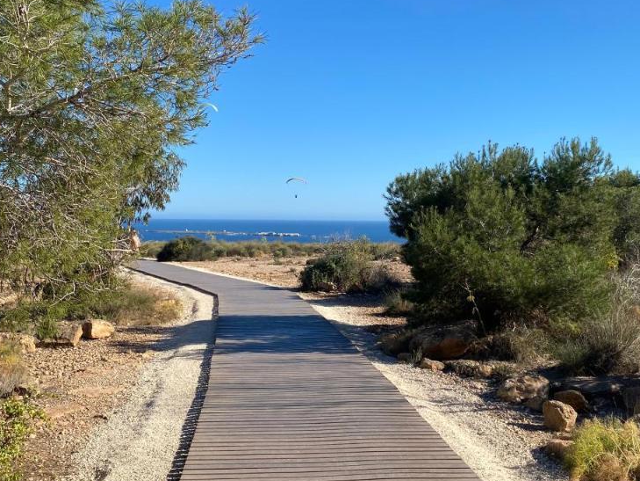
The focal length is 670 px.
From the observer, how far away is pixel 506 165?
55.1 feet

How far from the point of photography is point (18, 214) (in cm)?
481

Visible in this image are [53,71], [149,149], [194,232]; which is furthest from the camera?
[194,232]

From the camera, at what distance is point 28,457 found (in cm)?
702

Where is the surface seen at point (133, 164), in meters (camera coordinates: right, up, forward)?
(-1.69, 0.69, 6.20)

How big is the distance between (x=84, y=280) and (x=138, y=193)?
448 centimetres

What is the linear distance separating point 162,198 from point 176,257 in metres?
27.6

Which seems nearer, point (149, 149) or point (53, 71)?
point (53, 71)

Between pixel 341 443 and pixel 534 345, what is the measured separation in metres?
6.24

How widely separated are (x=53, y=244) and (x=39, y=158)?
622 mm

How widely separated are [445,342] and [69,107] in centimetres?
936

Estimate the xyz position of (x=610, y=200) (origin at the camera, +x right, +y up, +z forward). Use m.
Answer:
(7.08, 0.98, 16.15)

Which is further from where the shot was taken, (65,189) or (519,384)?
(519,384)

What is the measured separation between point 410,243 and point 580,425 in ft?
30.9

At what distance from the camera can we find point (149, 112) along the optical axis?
496 centimetres

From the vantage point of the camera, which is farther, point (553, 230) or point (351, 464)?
point (553, 230)

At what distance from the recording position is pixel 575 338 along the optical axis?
39.5ft

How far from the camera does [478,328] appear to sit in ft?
43.6

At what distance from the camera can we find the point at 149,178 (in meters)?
10.5

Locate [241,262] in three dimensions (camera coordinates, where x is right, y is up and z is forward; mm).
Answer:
(-4777, -1341, 41742)

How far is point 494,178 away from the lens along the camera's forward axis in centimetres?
1676

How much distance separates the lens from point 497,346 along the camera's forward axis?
1235cm

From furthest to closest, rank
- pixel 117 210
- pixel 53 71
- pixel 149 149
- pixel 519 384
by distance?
pixel 519 384 → pixel 117 210 → pixel 149 149 → pixel 53 71
